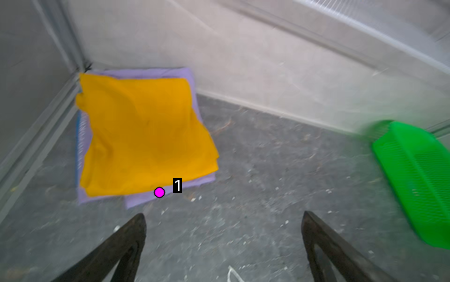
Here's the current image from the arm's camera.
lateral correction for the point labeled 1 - left by 12.4 centimeters
